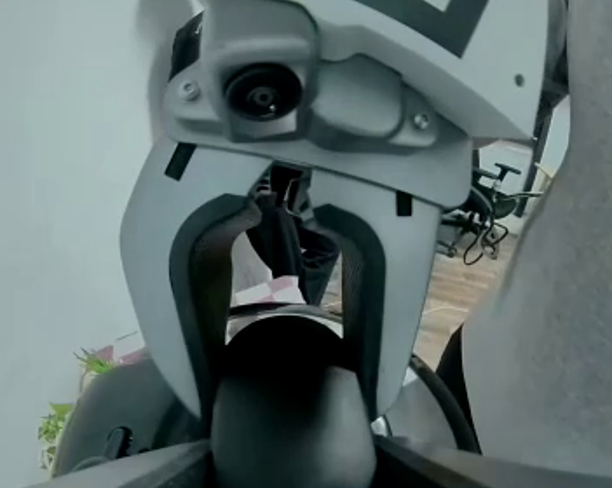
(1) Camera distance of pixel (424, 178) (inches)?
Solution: The camera is 4.0 in from pixel (424, 178).
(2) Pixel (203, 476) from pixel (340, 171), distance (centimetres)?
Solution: ~11.3 cm
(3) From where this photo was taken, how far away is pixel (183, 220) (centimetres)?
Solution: Estimated at 9.7 cm.
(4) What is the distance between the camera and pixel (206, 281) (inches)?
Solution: That's 4.3 in.
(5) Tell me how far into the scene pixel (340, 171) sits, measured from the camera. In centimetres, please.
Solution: 9.8 cm, roughly.
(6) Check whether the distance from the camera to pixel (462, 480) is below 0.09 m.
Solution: Yes.
